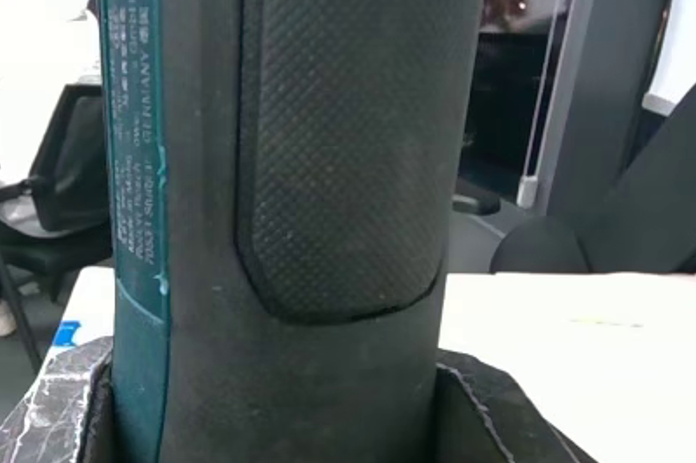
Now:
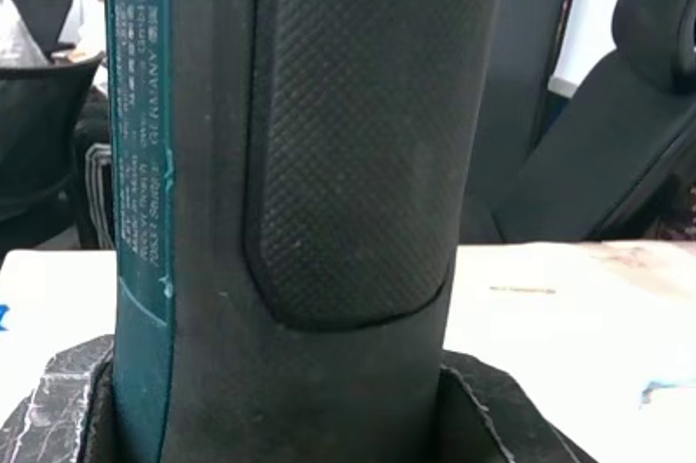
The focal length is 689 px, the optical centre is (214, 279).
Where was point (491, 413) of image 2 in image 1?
on the gripper
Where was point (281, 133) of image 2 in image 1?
moved
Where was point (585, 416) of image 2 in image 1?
[667, 462]
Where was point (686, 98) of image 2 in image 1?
out of view
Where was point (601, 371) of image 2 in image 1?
[687, 414]
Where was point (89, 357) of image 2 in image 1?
on the gripper
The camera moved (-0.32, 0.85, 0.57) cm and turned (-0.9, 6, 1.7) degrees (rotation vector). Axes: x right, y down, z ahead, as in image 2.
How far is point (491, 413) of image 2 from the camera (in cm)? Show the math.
Match in image 1: it moves with the camera, so can't triangulate
Estimated depth ≈ 7.0 cm
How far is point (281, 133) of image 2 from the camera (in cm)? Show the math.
Match in image 1: it moved, so can't triangulate
Estimated depth ≈ 5.7 cm
